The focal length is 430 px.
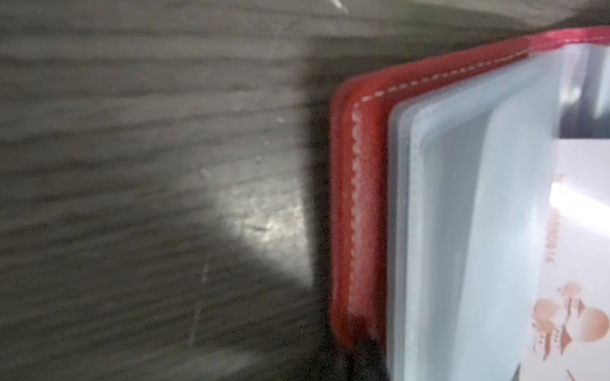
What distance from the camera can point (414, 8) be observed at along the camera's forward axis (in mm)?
78

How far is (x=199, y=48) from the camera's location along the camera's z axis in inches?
2.45

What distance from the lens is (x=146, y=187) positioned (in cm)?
6.7

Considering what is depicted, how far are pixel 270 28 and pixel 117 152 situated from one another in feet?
0.092

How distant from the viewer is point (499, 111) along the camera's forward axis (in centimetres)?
8.6

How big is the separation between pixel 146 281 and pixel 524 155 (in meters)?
0.082

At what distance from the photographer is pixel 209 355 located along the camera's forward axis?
0.279 feet

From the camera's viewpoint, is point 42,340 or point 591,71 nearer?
point 42,340

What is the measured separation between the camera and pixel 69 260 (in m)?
0.066

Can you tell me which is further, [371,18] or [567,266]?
[567,266]

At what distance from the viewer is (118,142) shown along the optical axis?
0.205 feet

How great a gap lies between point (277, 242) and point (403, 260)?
2.5 cm

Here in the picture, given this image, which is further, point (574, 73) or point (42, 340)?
point (574, 73)

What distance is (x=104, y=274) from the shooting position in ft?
0.226

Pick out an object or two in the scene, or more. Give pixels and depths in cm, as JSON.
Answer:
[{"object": "credit cards", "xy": [603, 287], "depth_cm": 12.0}]

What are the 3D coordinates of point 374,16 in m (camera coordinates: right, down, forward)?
(0.013, -0.030, 0.074)

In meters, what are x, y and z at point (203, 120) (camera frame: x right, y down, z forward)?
(-0.015, -0.010, 0.067)
